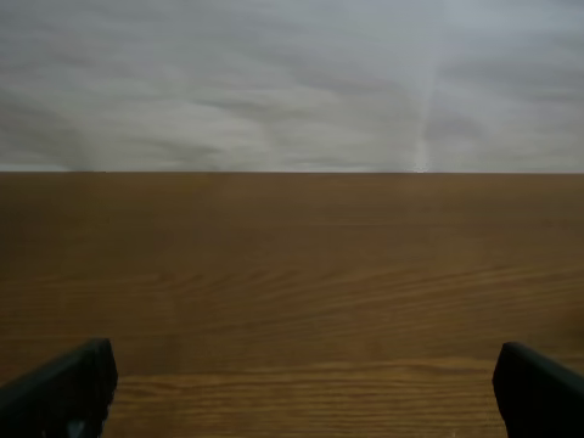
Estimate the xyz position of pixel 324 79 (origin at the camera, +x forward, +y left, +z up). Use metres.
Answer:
(0.581, -0.048, 0.205)

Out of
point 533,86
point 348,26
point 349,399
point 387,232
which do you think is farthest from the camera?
point 533,86

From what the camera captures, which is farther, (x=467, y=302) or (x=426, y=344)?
(x=467, y=302)

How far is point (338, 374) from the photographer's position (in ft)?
1.003

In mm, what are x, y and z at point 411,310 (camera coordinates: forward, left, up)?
(370, -113, -87)

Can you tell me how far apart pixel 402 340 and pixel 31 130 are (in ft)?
1.937

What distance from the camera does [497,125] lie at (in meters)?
0.633

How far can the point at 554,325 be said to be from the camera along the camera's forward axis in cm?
35.7

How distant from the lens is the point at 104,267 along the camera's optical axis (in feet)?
1.365

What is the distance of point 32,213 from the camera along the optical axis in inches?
19.93

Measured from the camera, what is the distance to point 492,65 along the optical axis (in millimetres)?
585

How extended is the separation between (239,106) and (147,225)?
22.7 cm

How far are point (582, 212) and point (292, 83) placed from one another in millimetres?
461

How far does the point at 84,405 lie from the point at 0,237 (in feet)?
1.540

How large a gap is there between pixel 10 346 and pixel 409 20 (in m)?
0.593

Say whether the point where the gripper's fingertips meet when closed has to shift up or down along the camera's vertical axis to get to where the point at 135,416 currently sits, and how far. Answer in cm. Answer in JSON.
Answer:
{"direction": "down", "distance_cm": 10.0}

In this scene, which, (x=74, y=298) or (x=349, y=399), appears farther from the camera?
(x=74, y=298)

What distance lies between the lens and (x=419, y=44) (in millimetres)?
564

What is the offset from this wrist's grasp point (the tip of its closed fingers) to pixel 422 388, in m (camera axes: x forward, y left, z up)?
(0.199, -0.097, -0.093)

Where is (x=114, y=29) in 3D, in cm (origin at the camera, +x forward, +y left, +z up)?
(53.1, 23.7, 25.4)

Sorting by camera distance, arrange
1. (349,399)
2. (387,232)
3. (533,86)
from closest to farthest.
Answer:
(349,399)
(387,232)
(533,86)

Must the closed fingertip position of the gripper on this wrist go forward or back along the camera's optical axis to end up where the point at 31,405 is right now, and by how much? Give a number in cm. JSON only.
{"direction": "back", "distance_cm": 2.5}

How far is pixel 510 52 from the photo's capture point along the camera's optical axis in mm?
578

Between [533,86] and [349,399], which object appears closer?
[349,399]

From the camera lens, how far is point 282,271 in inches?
16.36

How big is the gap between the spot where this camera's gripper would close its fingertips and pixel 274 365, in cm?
23.0

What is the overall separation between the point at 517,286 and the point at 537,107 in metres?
0.366
